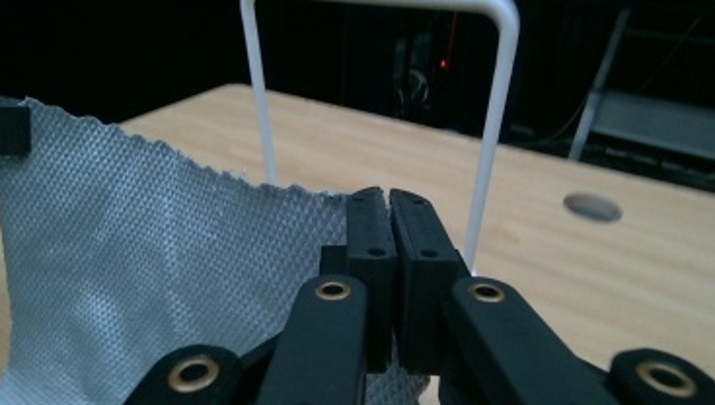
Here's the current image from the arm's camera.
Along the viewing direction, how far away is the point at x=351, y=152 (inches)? Roughly 19.2 inches.
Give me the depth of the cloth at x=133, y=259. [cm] The cloth at x=133, y=259 sits about 18.5 centimeters away.
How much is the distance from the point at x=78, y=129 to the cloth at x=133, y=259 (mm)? About 63 millimeters, straight-line.
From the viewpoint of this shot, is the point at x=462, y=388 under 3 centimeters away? nope
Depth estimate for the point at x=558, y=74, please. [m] Roughly 1.833 meters.
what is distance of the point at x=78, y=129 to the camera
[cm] The camera is 18.5 centimeters from the point at x=78, y=129.
